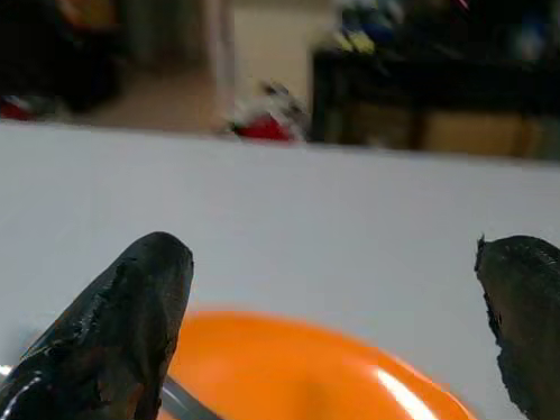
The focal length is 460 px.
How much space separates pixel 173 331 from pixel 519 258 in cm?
6.7

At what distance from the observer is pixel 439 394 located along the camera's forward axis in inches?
10.13

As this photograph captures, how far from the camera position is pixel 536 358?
0.253ft

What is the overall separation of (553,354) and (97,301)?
73mm

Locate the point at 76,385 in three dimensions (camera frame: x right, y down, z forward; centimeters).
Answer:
(-2.7, 2.3, 6.2)

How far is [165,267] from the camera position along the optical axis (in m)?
0.09

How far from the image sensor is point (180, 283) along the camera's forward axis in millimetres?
94

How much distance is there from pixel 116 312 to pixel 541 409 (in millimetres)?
73

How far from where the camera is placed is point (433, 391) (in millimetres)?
260

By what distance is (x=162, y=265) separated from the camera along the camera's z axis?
0.09 metres

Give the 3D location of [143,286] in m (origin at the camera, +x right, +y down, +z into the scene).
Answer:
(-0.023, 0.013, 0.077)

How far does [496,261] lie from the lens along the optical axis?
0.09m

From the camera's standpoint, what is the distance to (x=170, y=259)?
3.56 inches

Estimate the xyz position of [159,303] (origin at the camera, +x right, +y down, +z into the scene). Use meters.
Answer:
(-0.021, 0.016, 0.081)

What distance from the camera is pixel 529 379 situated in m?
0.08

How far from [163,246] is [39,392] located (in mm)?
38
